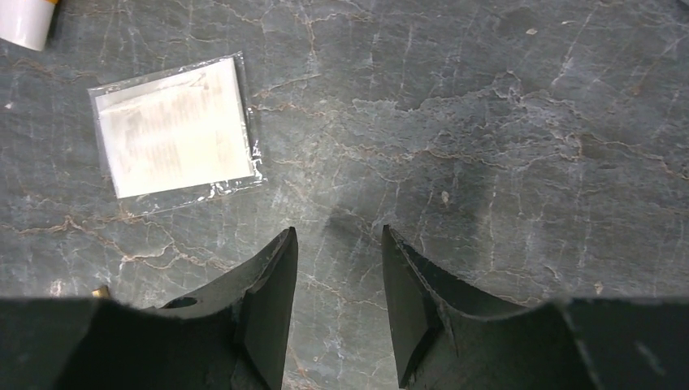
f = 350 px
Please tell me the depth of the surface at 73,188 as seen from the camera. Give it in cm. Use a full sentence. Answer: The surface at 73,188 sits 21.4 cm from the camera.
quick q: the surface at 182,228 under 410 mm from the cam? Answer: Yes
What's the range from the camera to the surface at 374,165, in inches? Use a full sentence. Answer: From the viewpoint of this photo, the surface at 374,165 is 6.4 in away.
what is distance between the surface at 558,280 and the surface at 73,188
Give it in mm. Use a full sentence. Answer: Measured in 3D, the distance from the surface at 558,280 to the surface at 73,188 is 269 mm.
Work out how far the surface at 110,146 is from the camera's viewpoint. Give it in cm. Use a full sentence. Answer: In this image, the depth of the surface at 110,146 is roughly 20.1 cm.
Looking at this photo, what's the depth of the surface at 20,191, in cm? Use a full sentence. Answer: In camera coordinates, the surface at 20,191 has a depth of 22.6 cm.
